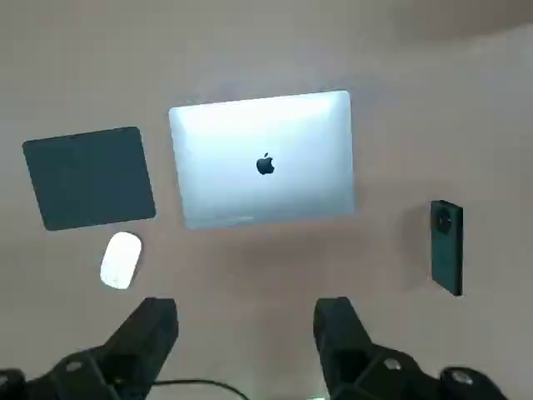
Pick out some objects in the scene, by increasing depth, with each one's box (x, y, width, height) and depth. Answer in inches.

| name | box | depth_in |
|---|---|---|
| dark green smartphone | [431, 200, 32, 96] | 21.5 |
| silver laptop | [169, 91, 187, 138] | 22.0 |
| dark mouse pad | [22, 128, 134, 103] | 22.4 |
| white computer mouse | [100, 232, 42, 57] | 23.1 |

